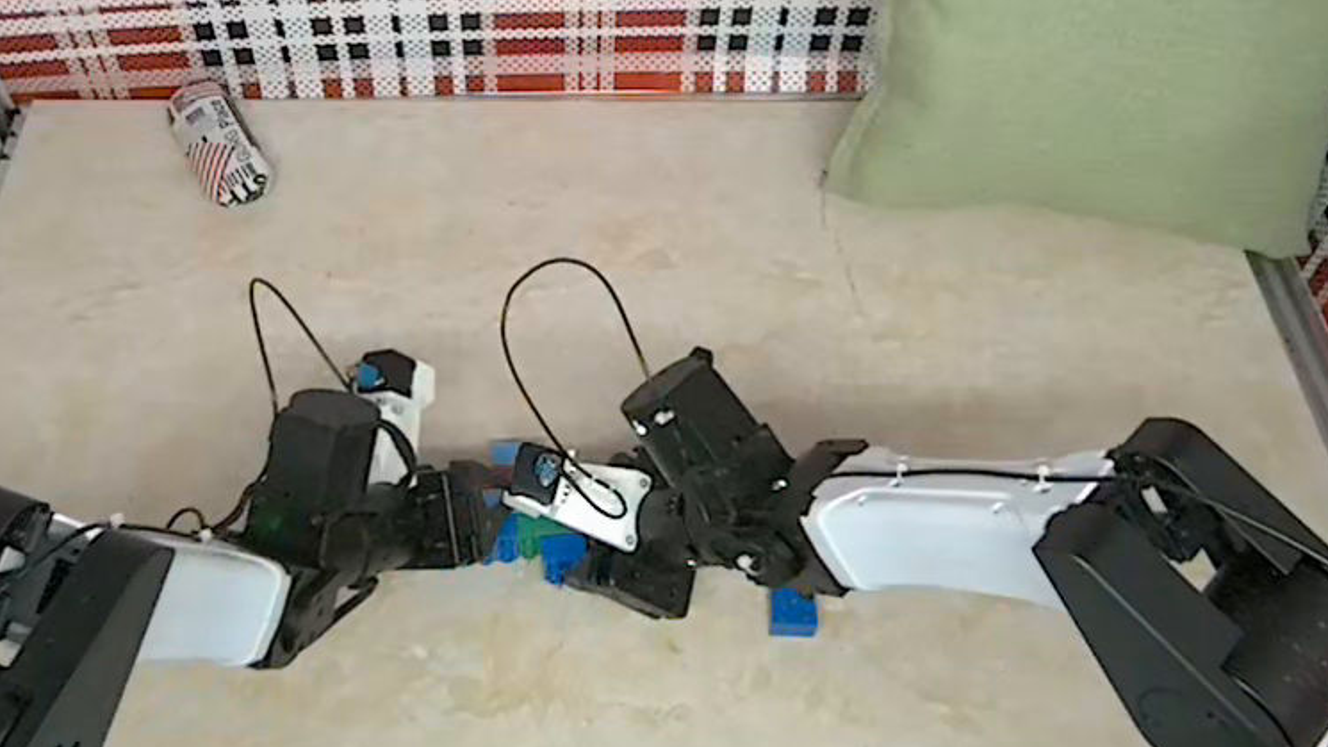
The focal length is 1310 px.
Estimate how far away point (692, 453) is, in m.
0.774
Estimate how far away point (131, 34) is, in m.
1.220
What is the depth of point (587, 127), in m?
1.255
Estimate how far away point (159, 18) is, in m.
1.206
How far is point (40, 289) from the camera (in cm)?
111.3
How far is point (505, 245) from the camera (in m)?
1.137
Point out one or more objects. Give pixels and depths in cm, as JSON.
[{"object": "metal can", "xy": [230, 164], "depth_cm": 115.7}]
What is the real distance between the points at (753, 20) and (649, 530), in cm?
57.2
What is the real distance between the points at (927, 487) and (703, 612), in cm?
33.6
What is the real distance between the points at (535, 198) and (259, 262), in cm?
24.9
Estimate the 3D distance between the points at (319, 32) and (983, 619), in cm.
77.0
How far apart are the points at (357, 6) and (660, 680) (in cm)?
65.7
